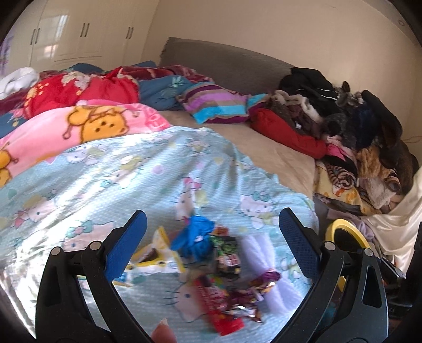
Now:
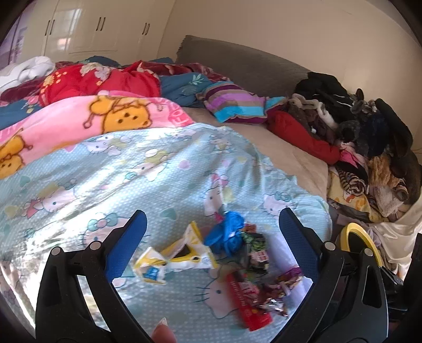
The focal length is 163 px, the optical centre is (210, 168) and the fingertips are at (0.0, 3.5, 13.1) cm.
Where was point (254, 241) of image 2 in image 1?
[224, 245]
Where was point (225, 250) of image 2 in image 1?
[193, 254]
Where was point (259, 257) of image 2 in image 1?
[230, 261]
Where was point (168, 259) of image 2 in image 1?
[135, 263]
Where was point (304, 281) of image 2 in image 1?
[280, 285]
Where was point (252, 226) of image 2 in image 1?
[224, 229]
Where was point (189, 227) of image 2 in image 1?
[157, 232]
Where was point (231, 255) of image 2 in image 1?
[201, 260]
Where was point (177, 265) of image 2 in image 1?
[145, 269]
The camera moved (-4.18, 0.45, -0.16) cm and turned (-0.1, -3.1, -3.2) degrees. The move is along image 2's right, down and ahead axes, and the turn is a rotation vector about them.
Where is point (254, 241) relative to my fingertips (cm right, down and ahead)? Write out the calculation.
In image 1: (224, 245)
Lens distortion: too large to triangulate
Depth ≈ 24.0 cm
Right of the camera ≈ 7.1 cm
Down from the camera ≈ 12.0 cm
Offset = (right, down, depth) − fingertips = (7.1, 12.0, 24.0) − (0.0, 3.5, 13.1) = (7.1, 8.5, 10.9) cm
Would the fingertips close on that exact spot? no
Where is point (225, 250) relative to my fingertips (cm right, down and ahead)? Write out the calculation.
In image 1: (193, 254)
Lens distortion: too large to triangulate
Depth ≈ 21.2 cm
Right of the camera ≈ 2.1 cm
Down from the camera ≈ 11.8 cm
Offset = (right, down, depth) − fingertips = (2.1, 11.8, 21.2) − (0.0, 3.5, 13.1) = (2.1, 8.3, 8.1) cm
Would the fingertips close on that exact spot? no
